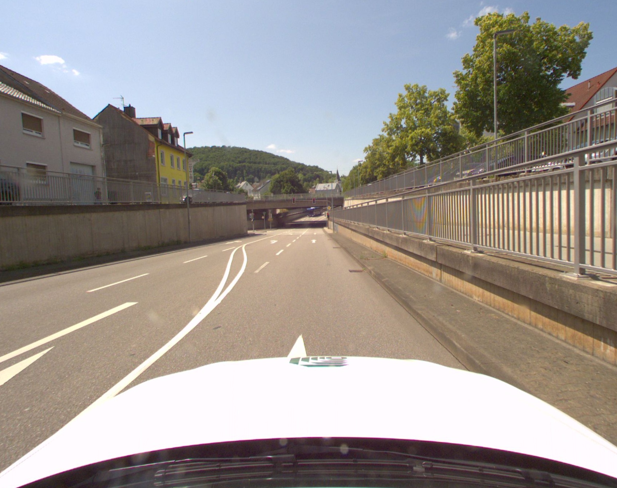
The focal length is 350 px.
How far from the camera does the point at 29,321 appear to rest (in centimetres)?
590

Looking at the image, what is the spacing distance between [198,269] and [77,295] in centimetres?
426

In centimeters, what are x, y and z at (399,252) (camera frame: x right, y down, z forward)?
(295, 25, 1137)

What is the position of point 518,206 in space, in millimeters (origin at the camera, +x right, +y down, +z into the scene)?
(2835, -502, 4689)

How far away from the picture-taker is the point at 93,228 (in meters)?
16.0

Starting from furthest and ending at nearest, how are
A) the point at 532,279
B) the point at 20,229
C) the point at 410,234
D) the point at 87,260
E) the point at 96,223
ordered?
the point at 96,223 → the point at 87,260 → the point at 20,229 → the point at 410,234 → the point at 532,279

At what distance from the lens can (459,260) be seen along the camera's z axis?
6.28 m

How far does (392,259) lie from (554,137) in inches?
225

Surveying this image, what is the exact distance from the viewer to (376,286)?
8321 mm

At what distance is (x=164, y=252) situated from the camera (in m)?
20.1

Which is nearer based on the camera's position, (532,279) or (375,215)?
(532,279)

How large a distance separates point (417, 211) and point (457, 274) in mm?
3051

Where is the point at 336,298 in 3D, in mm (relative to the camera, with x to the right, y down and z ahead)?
(573, 1071, 7216)

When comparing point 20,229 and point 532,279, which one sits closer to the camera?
point 532,279

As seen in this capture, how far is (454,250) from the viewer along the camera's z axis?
21.5 ft

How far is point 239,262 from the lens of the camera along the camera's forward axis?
13.8 metres

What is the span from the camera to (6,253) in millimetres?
11543

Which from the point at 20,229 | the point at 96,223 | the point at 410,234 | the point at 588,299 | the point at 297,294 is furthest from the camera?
the point at 96,223

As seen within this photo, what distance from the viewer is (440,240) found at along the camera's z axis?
8.39 metres

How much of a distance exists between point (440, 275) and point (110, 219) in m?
15.8

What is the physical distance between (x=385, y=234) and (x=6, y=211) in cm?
1256

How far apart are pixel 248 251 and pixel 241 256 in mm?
2775

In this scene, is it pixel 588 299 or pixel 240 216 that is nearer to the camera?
pixel 588 299
